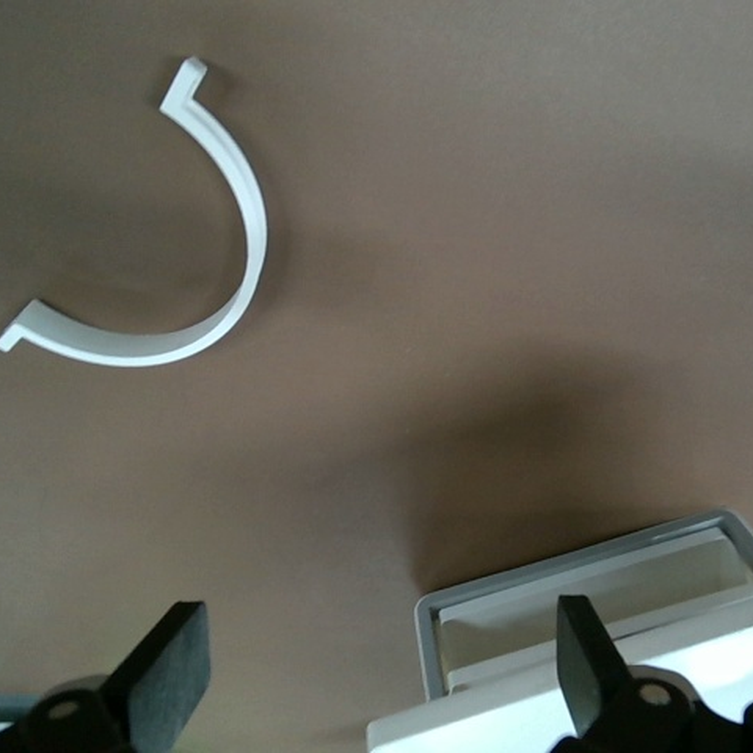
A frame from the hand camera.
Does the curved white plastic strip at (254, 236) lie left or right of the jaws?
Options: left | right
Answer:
left
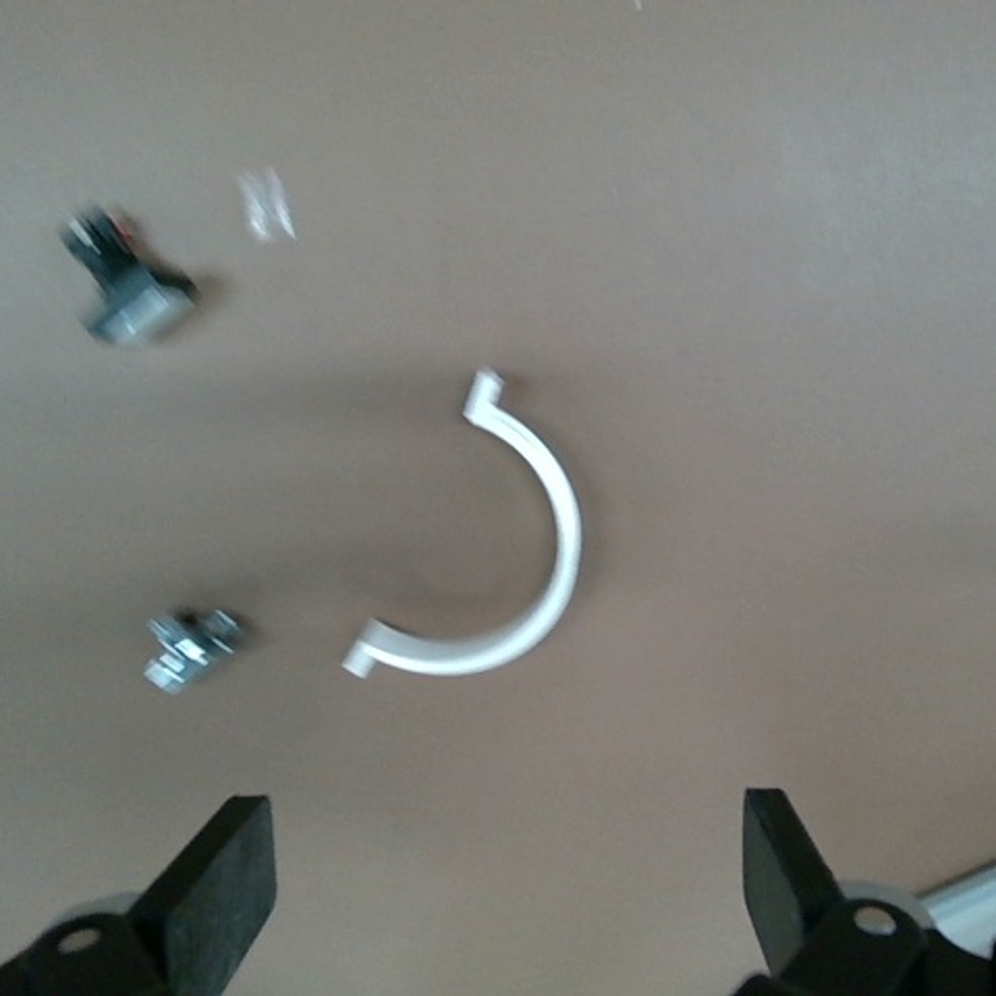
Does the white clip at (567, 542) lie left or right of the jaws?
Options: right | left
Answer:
right
